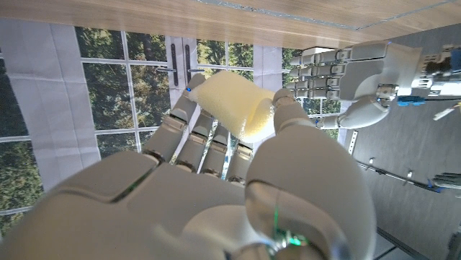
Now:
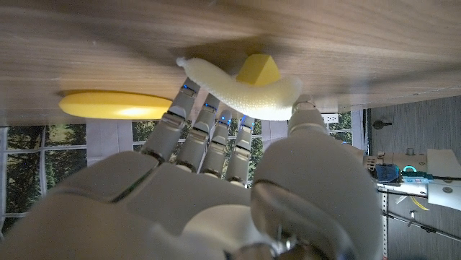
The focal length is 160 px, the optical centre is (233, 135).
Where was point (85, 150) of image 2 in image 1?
[2, 62]
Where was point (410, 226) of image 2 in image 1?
[367, 170]
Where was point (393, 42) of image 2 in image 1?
out of view
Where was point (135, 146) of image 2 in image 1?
[85, 65]
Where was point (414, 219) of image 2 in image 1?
[372, 165]
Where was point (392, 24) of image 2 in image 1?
out of view
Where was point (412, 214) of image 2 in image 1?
[371, 161]
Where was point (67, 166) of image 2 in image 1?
out of view
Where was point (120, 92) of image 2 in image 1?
out of view
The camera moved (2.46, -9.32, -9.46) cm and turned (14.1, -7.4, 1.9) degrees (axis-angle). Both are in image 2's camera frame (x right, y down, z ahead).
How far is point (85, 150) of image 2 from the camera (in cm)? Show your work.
Match in image 1: (2, 62)
Lens distortion: small, but non-square pixels can throw off triangulation
Estimated depth ≈ 61.6 cm
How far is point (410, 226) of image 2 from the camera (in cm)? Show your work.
Match in image 1: (367, 170)
Lens distortion: small, but non-square pixels can throw off triangulation
Estimated depth ≈ 148.7 cm
